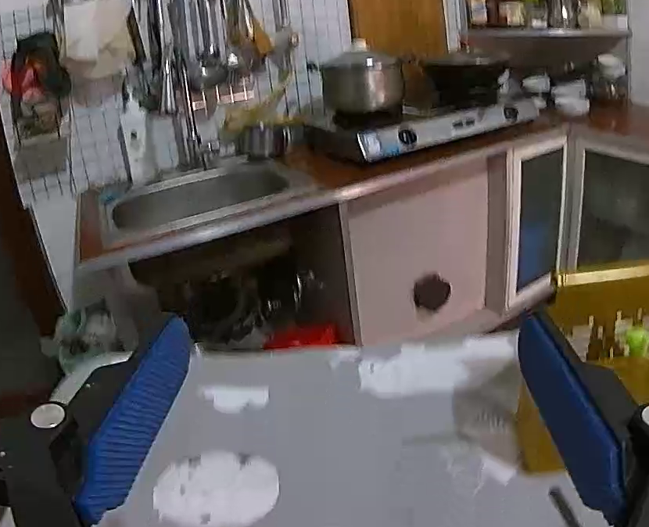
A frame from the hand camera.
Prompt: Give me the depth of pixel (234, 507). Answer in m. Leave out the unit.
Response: 0.39

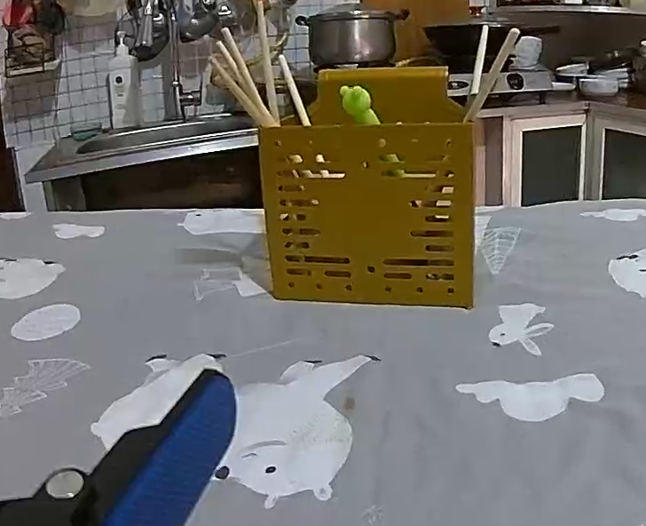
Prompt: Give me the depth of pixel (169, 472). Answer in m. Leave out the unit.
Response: 0.09

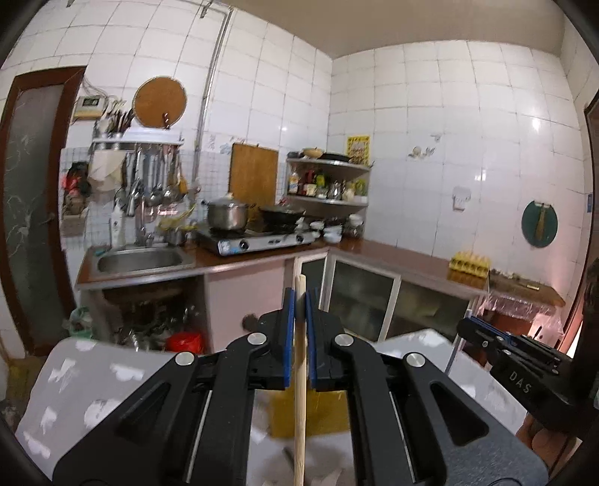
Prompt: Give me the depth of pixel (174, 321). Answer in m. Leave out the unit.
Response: 1.25

